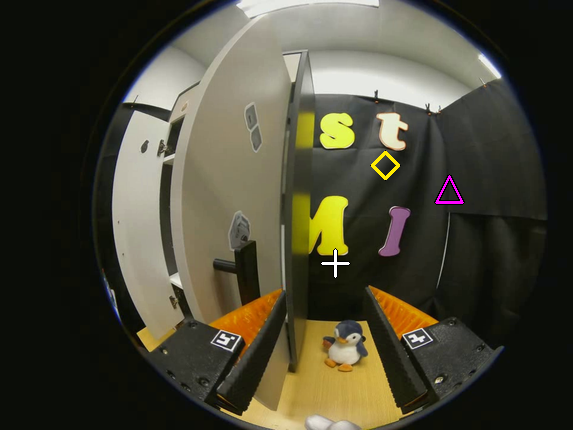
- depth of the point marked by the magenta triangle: 67 cm
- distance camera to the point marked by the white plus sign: 85 cm
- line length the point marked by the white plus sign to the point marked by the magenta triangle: 81 cm
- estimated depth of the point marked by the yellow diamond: 76 cm
